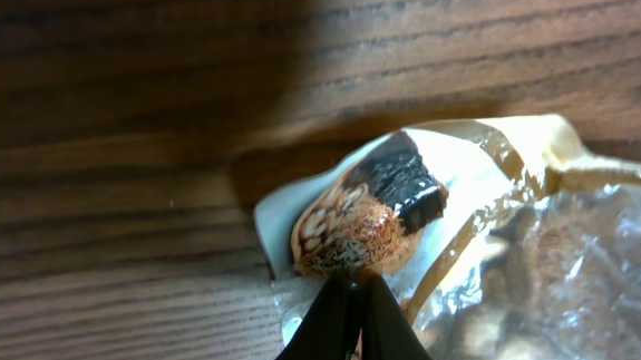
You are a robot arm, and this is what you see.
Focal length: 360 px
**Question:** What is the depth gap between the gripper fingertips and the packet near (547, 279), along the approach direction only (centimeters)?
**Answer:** 1.6 centimeters

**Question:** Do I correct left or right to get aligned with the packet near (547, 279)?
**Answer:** Right

